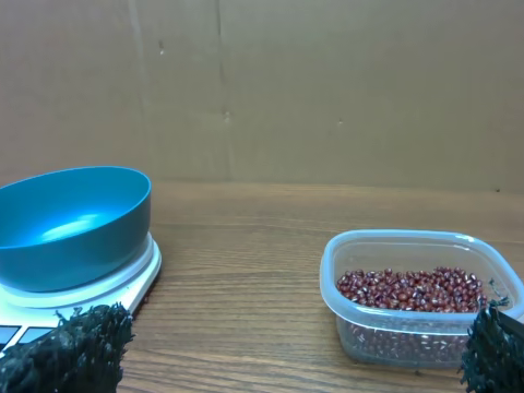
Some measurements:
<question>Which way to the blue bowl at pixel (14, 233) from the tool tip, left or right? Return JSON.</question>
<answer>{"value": "left"}</answer>
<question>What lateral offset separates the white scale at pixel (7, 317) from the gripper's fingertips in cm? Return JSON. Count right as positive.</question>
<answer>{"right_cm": -26.4}</answer>
